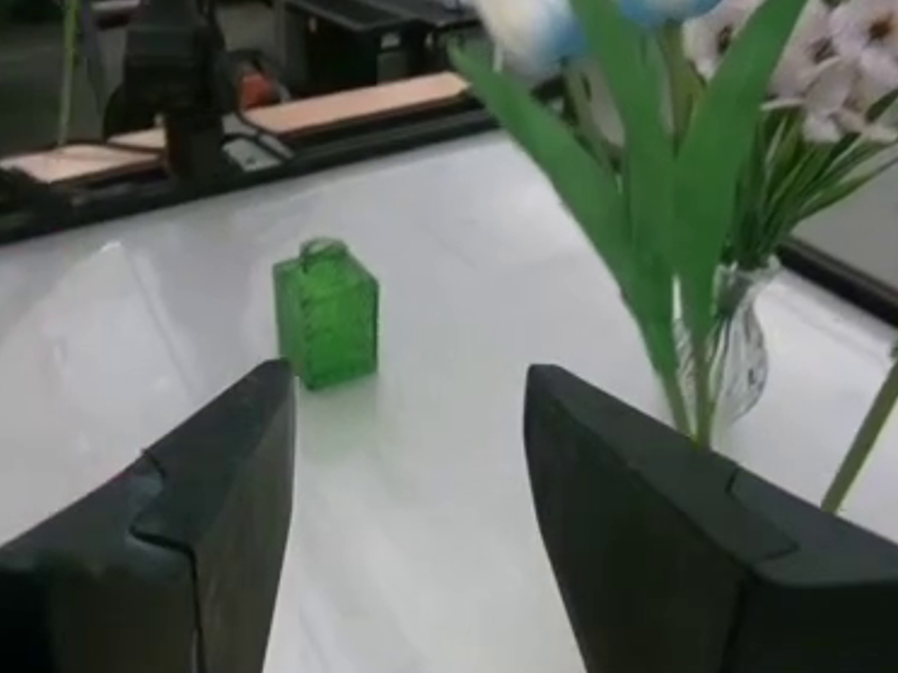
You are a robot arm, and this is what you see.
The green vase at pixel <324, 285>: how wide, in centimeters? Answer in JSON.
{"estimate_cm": 6.6}
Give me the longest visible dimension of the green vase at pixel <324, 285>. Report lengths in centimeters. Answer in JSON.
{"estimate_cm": 9.3}
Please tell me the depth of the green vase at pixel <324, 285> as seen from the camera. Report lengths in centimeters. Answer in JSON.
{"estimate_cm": 47.5}
